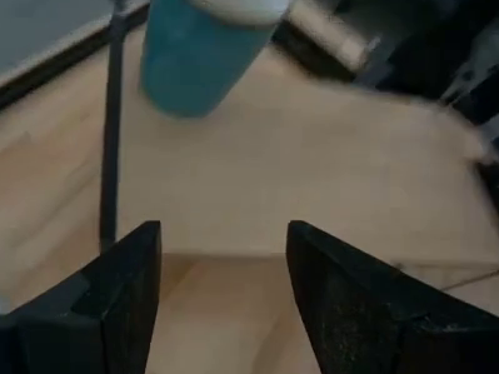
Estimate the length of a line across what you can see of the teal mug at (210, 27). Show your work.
Physical size ~ 8.7 cm
Endpoints: (147, 16), (270, 39)
Size in pixels = sqrt((270 - 147)**2 + (39 - 16)**2) = 125 px
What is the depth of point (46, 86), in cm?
48.9
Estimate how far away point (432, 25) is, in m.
0.528
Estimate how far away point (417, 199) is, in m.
0.400
